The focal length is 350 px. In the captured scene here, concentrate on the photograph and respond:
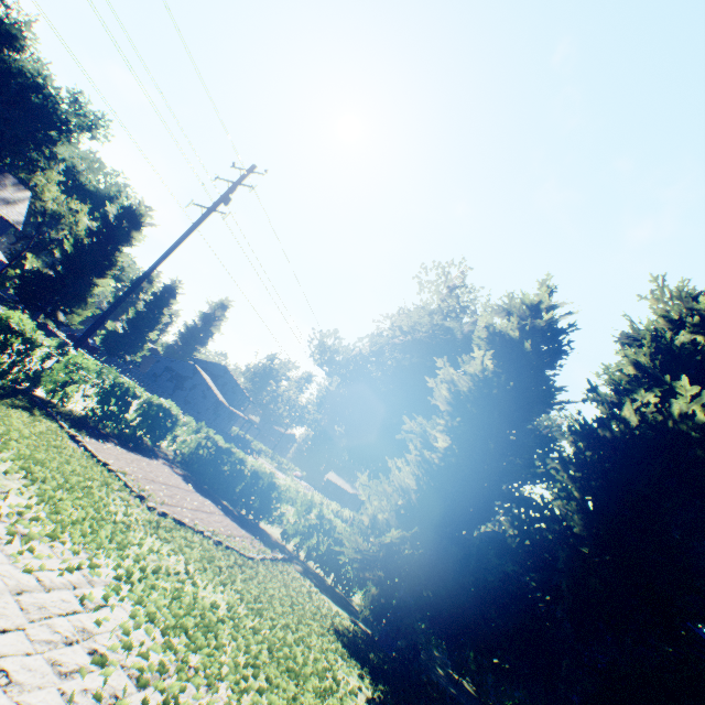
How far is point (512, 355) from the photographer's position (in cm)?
1146

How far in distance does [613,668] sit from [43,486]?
38.6ft

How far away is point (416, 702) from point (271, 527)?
28.8ft

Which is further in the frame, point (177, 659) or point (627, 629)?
point (627, 629)

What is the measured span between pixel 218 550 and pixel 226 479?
7.00 m

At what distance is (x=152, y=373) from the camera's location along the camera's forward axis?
170ft

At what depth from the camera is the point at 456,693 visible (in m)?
9.26

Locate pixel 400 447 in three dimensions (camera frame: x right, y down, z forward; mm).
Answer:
(3655, 7269, 26891)

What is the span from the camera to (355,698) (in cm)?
575

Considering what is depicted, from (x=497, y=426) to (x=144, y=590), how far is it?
814cm

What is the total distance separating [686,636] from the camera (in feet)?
24.3

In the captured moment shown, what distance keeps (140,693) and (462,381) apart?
31.9 ft

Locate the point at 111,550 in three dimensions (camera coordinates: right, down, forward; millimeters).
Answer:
(-3678, 3022, 5387)

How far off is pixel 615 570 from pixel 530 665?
2766mm

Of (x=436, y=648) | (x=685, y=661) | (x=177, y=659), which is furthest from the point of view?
(x=436, y=648)

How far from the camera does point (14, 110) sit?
1747 inches

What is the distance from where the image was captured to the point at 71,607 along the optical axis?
3.91m

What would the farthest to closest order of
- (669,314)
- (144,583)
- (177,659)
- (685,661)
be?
(669,314) > (685,661) > (144,583) > (177,659)

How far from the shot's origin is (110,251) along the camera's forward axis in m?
34.1

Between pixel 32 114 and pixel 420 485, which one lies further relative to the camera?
pixel 32 114

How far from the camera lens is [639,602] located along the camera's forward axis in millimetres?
7547

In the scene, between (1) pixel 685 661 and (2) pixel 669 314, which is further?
(2) pixel 669 314

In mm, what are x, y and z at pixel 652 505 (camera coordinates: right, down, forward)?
(7099, 3608, 8336)
